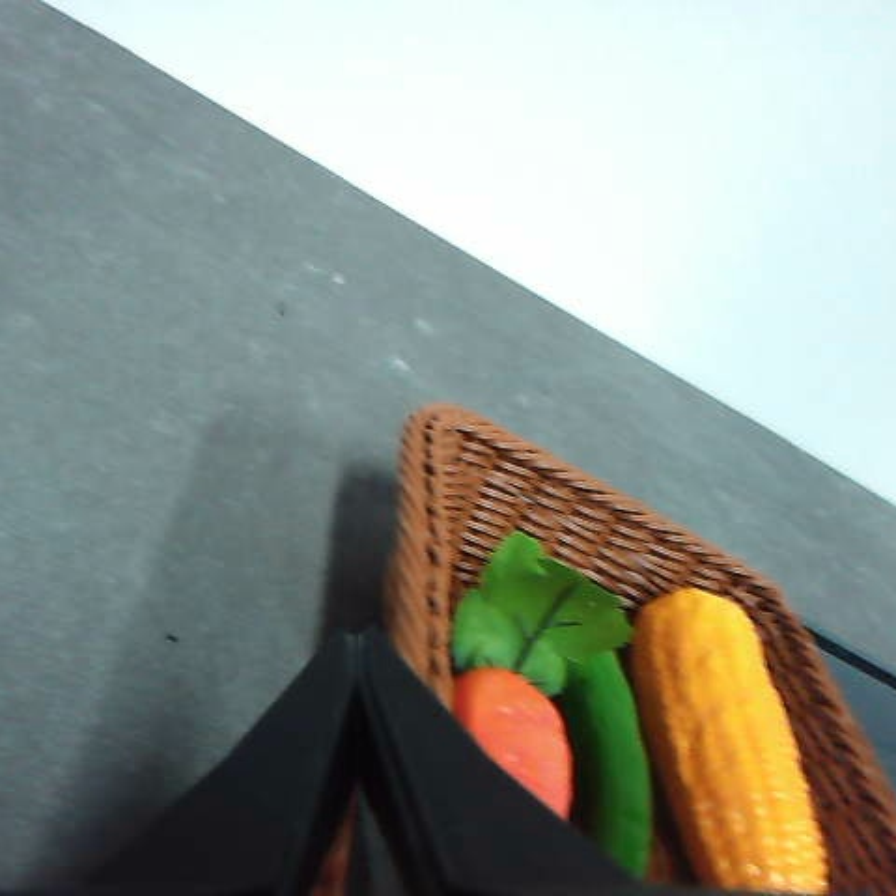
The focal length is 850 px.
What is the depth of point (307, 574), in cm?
32.4
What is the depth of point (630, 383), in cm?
71.8
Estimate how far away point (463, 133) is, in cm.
70.4
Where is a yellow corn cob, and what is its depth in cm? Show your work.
Position in the image: (714, 717)
Opposite edges: (659, 771), (788, 728)
Span in pixels = sqrt((788 - 659)^2 + (771 - 728)^2) = 136 px
Real span: about 4.7 cm
Distance = focal length * real span / span in pixels = 850 * 4.7 / 136 = 29.4 cm
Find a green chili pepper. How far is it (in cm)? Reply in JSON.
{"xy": [611, 811], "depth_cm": 25.5}
